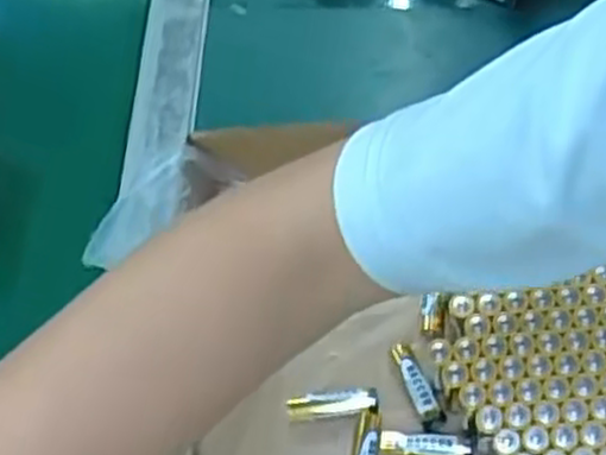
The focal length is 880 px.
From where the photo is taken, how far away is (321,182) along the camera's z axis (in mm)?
362

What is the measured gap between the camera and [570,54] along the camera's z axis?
298 millimetres

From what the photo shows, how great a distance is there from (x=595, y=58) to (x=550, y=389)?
0.668 ft

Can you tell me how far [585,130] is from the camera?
0.28 metres

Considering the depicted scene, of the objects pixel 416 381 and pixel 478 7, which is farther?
pixel 478 7

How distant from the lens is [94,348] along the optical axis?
0.34 meters

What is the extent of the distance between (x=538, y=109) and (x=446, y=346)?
189 millimetres

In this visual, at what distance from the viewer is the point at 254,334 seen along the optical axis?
0.35 metres

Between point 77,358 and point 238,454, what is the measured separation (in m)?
0.18

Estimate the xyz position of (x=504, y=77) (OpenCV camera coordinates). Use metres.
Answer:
(0.074, -0.055, 0.317)

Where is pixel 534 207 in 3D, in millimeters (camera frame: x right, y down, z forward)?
(79, -7, 296)

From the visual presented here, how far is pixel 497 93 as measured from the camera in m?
0.32

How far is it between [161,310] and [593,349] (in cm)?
23.0

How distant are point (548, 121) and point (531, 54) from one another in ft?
0.12

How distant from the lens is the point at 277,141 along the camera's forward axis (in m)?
0.54

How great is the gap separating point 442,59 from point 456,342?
9.54 inches

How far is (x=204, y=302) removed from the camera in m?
0.34

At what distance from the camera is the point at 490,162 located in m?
0.30

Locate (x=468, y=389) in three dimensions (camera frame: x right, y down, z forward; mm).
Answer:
(84, 82, 442)
